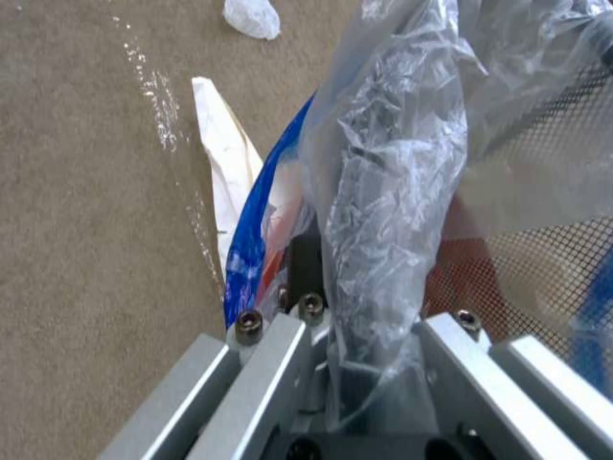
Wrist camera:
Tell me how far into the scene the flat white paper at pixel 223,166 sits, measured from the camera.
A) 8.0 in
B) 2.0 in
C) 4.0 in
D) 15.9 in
D

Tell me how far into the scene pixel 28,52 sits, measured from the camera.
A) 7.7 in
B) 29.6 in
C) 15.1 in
C

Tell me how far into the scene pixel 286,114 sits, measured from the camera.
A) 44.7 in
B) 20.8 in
B

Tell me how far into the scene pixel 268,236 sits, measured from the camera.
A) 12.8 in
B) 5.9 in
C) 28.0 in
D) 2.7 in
B

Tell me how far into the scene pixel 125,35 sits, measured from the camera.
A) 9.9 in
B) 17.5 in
B

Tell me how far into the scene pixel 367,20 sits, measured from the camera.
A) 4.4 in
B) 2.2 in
A

